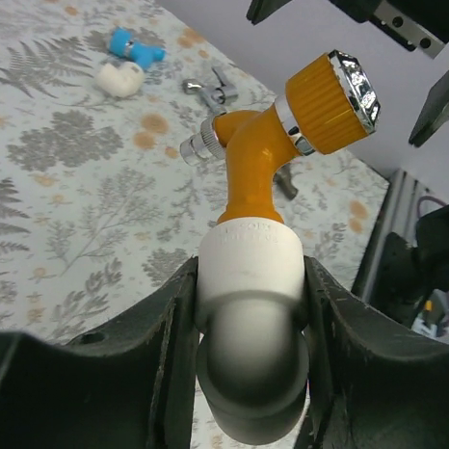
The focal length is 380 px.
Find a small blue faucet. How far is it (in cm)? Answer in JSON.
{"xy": [133, 45], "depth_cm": 56.7}
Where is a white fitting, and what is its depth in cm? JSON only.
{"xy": [120, 77], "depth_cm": 50.6}
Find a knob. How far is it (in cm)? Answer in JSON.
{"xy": [350, 81], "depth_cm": 14.2}
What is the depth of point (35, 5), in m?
0.559
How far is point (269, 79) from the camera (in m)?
0.775
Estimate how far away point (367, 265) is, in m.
0.573
